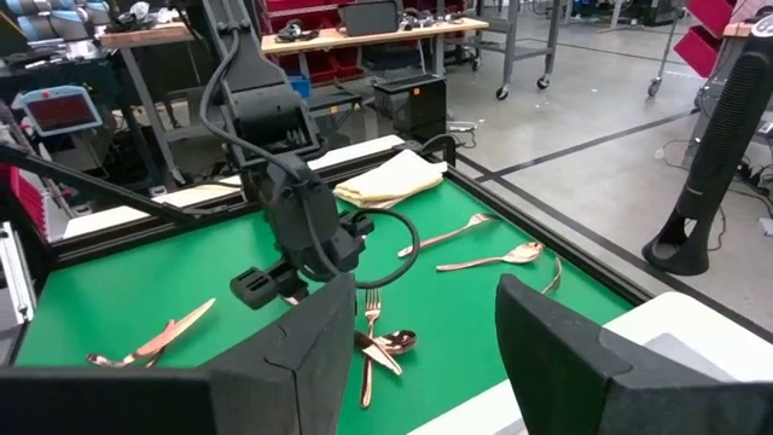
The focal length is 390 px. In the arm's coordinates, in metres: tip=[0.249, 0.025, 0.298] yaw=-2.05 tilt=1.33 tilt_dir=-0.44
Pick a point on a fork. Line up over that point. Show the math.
Fork: at (375, 303)
Spot straight below the gripper: below the picture
Offset right in the picture ≈ -0.073 m
Offset up in the picture ≈ 0.293 m
Picture right, in the arm's axes = (cos(yaw), sin(yaw)) = (cos(-2.05), sin(-2.05)) = (-0.461, -0.887)
Picture up, in the arm's axes = (-sin(yaw), cos(yaw)) = (0.887, -0.461)
Move = offset right · picture right + offset up · picture up = -0.073 · (-0.461, -0.887) + 0.293 · (0.887, -0.461) = (0.294, -0.070) m
New position = tip + move = (0.249, 0.025) + (0.294, -0.070) = (0.543, -0.045) m
Distance to move = √(0.294² + (-0.070)²) = 0.302 m
Lined up to begin with (within 0.02 m)? 0.302 ≥ 0.02, so no
